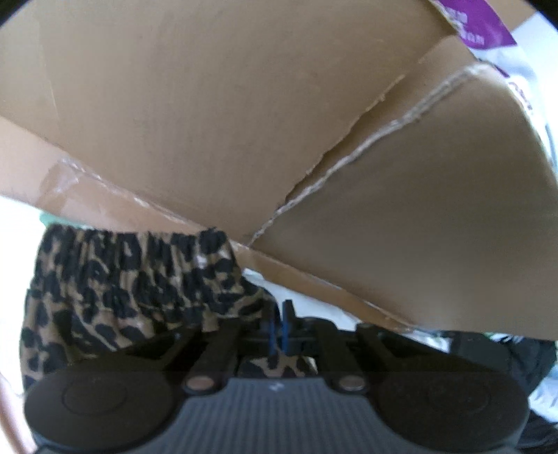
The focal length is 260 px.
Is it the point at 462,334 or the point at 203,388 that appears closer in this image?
the point at 203,388

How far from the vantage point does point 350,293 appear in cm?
24.9

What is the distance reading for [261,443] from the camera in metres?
0.04

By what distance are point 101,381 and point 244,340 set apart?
5.6cm

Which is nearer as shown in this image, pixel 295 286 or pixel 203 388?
pixel 203 388

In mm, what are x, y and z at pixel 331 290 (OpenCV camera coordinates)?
(55, 43, 245)

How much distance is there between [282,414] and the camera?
5.1cm

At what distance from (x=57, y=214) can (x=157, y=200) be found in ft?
0.34

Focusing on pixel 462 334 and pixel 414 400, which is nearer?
pixel 414 400

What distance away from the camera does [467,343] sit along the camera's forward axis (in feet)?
0.86

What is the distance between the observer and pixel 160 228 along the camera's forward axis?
0.21 metres

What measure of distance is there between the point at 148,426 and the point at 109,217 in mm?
200

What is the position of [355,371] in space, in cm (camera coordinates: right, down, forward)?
(2.3, 3.5, 6.4)

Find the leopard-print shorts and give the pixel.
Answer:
(121,290)

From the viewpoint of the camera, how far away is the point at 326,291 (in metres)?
0.24

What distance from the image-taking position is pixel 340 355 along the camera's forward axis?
73 mm

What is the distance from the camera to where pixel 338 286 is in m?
0.24

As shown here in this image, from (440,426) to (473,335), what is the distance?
1.127 feet
